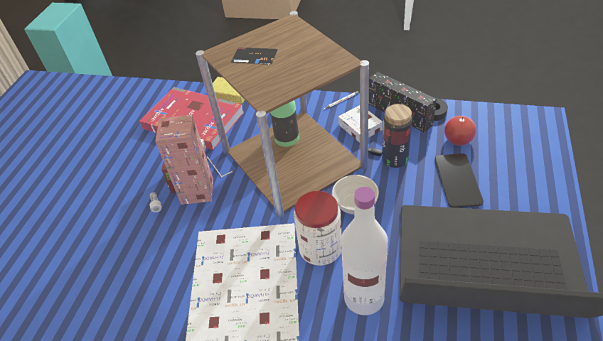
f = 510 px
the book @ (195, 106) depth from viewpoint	1.4m
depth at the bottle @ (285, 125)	1.2m
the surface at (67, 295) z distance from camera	1.0m
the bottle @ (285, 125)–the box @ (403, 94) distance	0.3m
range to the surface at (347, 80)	2.8m
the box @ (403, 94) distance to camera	1.2m
